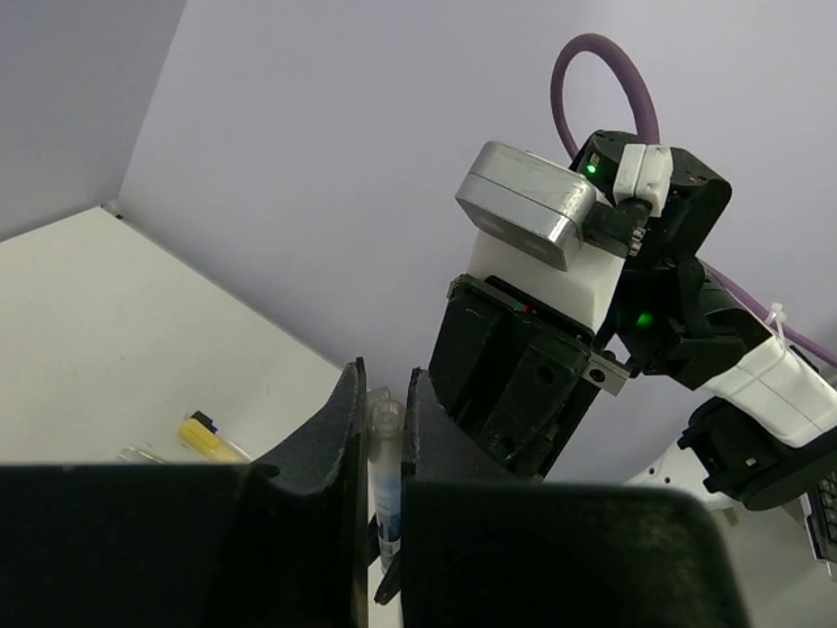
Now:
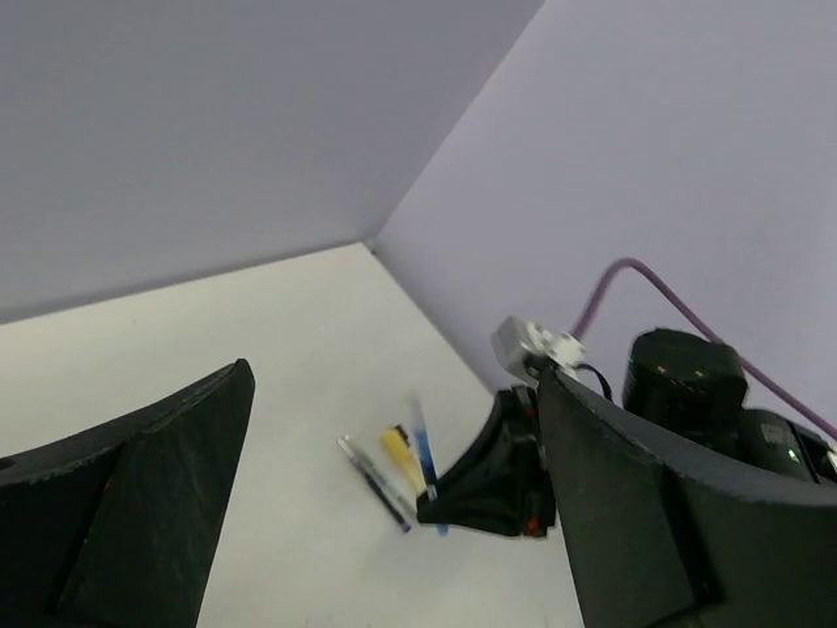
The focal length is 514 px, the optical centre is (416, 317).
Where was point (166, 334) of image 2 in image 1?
out of view
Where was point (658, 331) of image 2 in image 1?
moved
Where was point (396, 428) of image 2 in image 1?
[195, 416]
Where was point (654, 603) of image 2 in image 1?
on the gripper
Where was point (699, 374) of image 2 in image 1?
moved
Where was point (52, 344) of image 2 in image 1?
out of view
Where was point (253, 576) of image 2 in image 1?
out of view
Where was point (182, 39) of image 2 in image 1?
out of view
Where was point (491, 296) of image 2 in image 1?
[273, 237]
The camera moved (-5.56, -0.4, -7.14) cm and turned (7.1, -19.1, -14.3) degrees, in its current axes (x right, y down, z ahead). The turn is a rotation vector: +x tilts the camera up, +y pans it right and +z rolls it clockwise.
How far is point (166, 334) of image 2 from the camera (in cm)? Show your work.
Same point in image 1: out of view, so can't triangulate
Depth ≈ 60.6 cm
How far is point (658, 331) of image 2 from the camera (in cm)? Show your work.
Same point in image 1: it moved, so can't triangulate
Depth ≈ 35.0 cm
